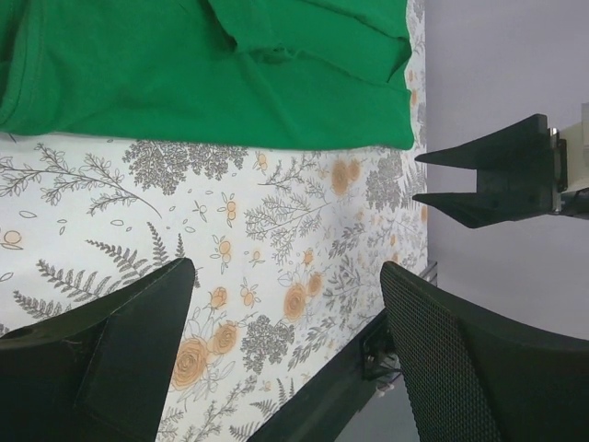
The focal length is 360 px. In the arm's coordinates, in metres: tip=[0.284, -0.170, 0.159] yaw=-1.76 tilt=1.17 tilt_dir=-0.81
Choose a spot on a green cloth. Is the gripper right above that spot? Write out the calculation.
Green cloth: at (281, 74)
Where the gripper would land: (107, 247)
Error right in the picture: about 0.166 m
Error up in the picture: about 0.158 m
Picture right, in the arm's axes = (cos(yaw), sin(yaw)) = (cos(-1.76), sin(-1.76)) = (-0.188, -0.982)
Picture up, in the arm's axes = (-sin(yaw), cos(yaw)) = (0.982, -0.188)
Move = error right * picture right + error up * picture up = 0.166 * (-0.188, -0.982) + 0.158 * (0.982, -0.188) = (0.124, -0.193) m
Goal = tip + move = (0.284, -0.170) + (0.124, -0.193) = (0.408, -0.363) m
Length of the move = sqrt(0.124^2 + (-0.193)^2) = 0.229 m
Lined up (within 0.02 m)? 0.229 >= 0.02, so no
